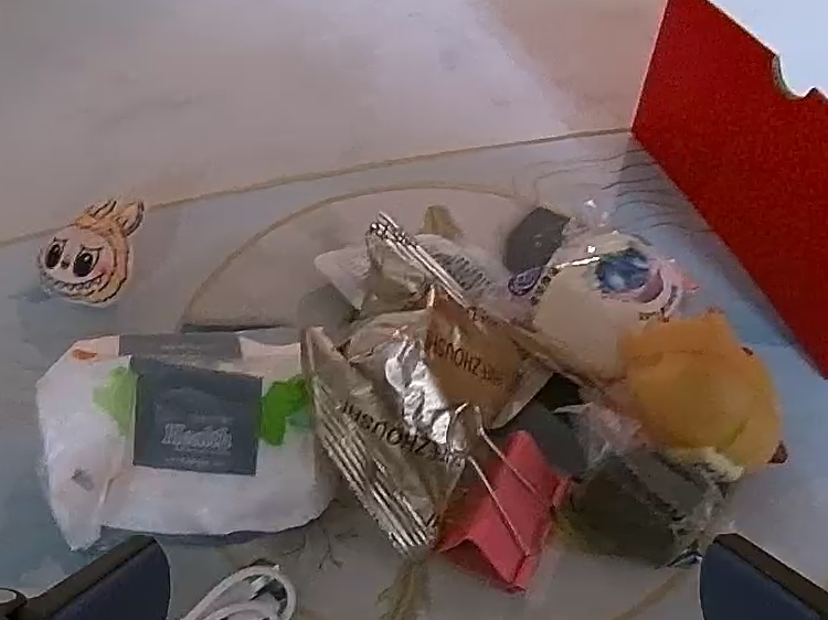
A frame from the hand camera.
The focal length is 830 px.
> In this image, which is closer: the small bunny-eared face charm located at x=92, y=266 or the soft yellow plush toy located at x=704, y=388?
soft yellow plush toy
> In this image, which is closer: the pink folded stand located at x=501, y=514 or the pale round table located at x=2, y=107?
pink folded stand
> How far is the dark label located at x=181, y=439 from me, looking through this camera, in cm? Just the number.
27.9
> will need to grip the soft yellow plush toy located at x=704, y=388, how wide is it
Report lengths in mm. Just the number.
49
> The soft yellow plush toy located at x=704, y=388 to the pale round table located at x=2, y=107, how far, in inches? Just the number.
17.1
